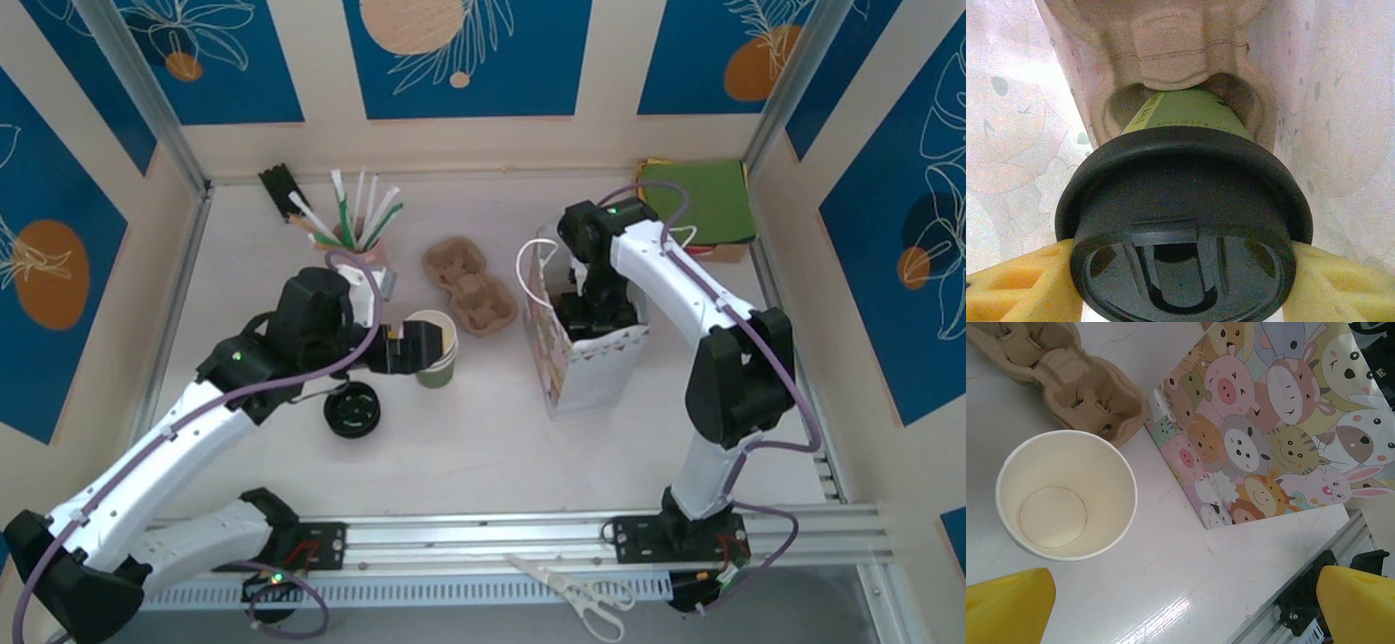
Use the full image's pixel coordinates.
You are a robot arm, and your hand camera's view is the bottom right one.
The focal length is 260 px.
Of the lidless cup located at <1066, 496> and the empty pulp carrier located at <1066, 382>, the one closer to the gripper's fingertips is the lidless cup.
